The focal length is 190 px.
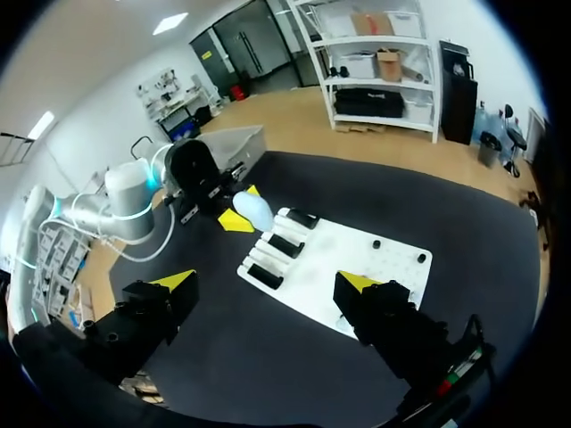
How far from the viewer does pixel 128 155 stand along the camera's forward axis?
298.5 centimetres

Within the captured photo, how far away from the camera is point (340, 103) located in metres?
1.674

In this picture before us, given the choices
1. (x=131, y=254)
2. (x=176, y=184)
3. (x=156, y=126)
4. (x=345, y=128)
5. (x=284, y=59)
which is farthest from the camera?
(x=156, y=126)

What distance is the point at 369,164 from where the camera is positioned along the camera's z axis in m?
0.380

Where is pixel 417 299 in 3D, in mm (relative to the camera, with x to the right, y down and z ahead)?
(201, 127, 183)

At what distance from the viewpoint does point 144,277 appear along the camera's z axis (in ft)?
1.309

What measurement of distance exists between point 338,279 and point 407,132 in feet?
6.728

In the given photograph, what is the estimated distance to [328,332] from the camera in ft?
0.695

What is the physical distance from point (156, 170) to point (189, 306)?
30.8 centimetres

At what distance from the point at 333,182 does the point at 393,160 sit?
1303mm

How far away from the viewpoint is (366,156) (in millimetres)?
1450

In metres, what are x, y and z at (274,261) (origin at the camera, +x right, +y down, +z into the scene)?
(0.002, 0.091, 0.311)

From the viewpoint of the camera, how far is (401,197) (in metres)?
0.298

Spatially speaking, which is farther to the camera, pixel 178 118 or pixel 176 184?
pixel 178 118

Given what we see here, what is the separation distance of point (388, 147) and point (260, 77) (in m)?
3.489

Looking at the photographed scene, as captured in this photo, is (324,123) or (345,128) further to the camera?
(324,123)

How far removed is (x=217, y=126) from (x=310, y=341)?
12.514 feet

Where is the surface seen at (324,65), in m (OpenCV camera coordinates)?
(0.874, -2.443, 2.468)

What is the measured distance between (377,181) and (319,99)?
2.849m

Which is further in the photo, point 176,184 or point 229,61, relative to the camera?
point 229,61

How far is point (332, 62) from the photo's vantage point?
1577 millimetres

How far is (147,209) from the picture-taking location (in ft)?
1.106

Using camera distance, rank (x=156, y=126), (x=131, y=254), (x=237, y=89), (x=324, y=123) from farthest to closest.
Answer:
(x=237, y=89)
(x=156, y=126)
(x=324, y=123)
(x=131, y=254)
